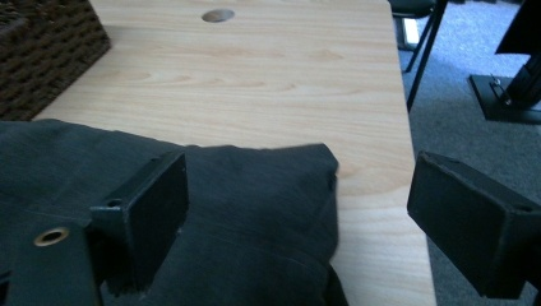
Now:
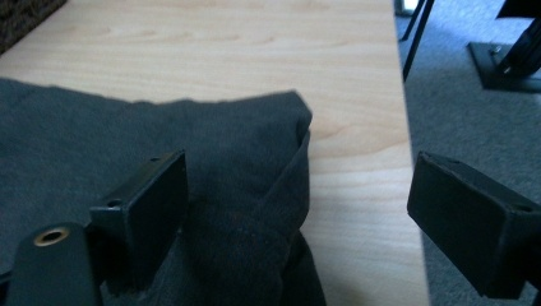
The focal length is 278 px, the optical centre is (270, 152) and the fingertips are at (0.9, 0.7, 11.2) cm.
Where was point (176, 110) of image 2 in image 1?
[222, 154]
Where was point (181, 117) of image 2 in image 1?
[228, 162]
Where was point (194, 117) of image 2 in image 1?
[239, 162]
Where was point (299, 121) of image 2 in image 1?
[329, 170]
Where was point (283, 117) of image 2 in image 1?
[317, 166]
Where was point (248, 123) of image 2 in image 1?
[287, 170]
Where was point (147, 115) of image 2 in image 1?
[199, 159]
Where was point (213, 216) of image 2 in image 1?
[269, 248]
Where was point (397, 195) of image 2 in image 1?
[409, 230]
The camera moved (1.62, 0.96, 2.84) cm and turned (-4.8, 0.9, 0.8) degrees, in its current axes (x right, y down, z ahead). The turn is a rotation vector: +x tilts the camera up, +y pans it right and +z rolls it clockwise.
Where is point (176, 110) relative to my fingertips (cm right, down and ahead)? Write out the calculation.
In image 1: (222, 154)
Lens distortion: small
Corrected for the turn = (222, 154) rotated by (4.8, -0.9, -0.8) degrees = (217, 131)
Parallax in x = 217 - 176 = 41 px
Pixels from centre = 217 - 270 = -53 px
Depth = (focal length × move right - pixels from centre × move ahead) / parallax = (278 × 1.62 - (-53) × 2.84) / 41 = (450.36 - (-150.52)) / 41 = 600.88 / 41 = 14.7 cm
Right of the camera = (x - centre x) × depth / focal length = (176 - 270) × 14.7 / 278 = -5.0 cm
Down from the camera = (y - centre y) × depth / focal length = (110 - 152) × 14.7 / 278 = -2.2 cm
From the fingertips = (right, down, depth) - fingertips = (-5.0, -2.2, 14.7) - (0.9, 0.7, 11.2) = (-5.9, -2.9, 3.5) cm
Would the fingertips close on that exact spot? no
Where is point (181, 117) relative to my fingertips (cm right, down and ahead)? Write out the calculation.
In image 1: (228, 162)
Lens distortion: small
Corrected for the turn = (228, 162) rotated by (4.8, -0.9, -0.8) degrees = (223, 139)
Parallax in x = 223 - 181 = 42 px
Pixels from centre = 223 - 270 = -47 px
Depth = (focal length × move right - pixels from centre × move ahead) / parallax = (278 × 1.62 - (-47) × 2.84) / 42 = (450.36 - (-133.48)) / 42 = 583.84 / 42 = 13.9 cm
Right of the camera = (x - centre x) × depth / focal length = (181 - 270) × 13.9 / 278 = -4.5 cm
Down from the camera = (y - centre y) × depth / focal length = (117 - 152) × 13.9 / 278 = -1.8 cm
From the fingertips = (right, down, depth) - fingertips = (-4.5, -1.8, 13.9) - (0.9, 0.7, 11.2) = (-5.4, -2.5, 2.7) cm
Would the fingertips close on that exact spot? no
